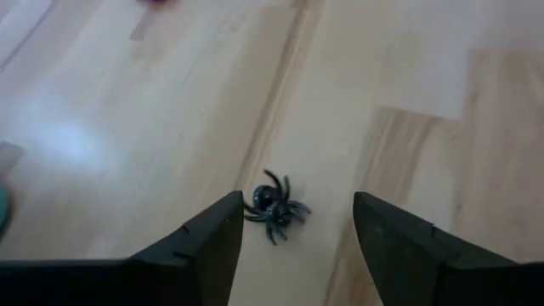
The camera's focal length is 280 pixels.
Input: The small black spider located at column 275, row 205, left or right of the fingertips, and how much (millimetres)? Number only. Use signs: + is left.
Output: 10
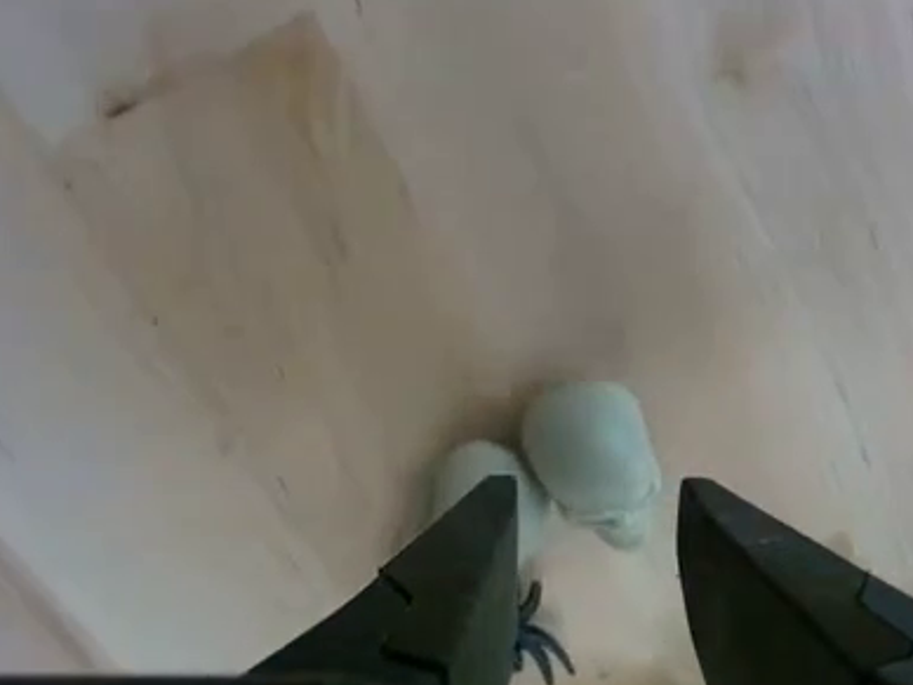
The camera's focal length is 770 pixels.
Input: The black spider located at column 537, row 655, left or right of the fingertips, and how much (millimetres)? Number only. Count left as positive.
Output: 11
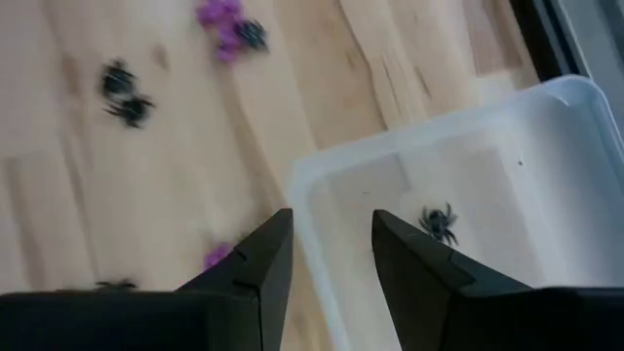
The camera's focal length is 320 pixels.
Input: The black spider, left or right of the fingertips, and how much (millimetres)? Number only. Positive means left.
Output: -83
